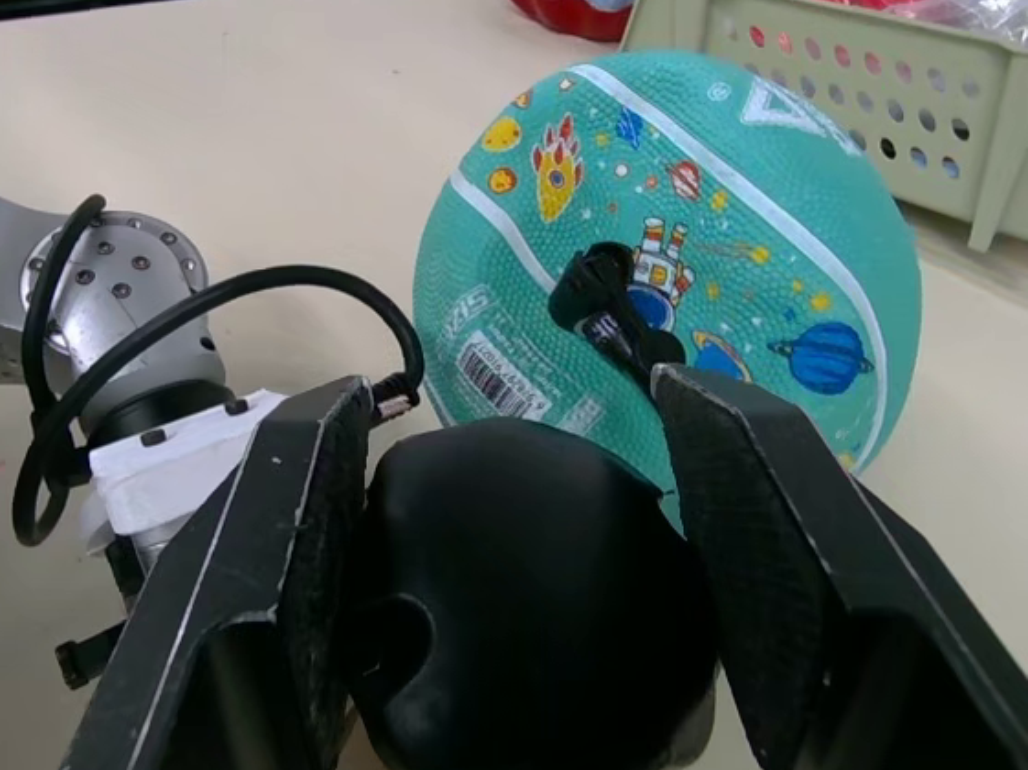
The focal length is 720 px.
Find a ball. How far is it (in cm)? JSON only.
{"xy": [761, 224], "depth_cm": 20.6}
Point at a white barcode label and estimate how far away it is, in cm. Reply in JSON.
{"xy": [488, 371], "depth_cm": 23.2}
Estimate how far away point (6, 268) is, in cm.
22.9
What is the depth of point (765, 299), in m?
0.20
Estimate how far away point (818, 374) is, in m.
0.20
